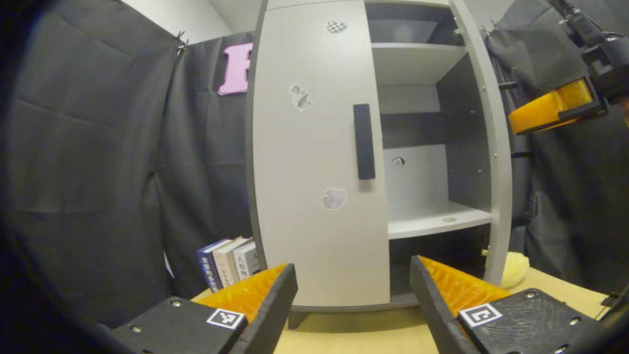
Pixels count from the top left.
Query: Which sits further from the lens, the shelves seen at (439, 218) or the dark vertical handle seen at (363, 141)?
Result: shelves
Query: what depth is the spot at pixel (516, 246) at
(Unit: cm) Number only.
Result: 71.3
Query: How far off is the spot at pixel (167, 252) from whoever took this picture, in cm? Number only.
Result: 94.8
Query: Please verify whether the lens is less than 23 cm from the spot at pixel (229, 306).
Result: Yes
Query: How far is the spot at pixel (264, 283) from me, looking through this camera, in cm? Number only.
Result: 13.0
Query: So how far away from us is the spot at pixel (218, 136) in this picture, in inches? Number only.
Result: 39.1
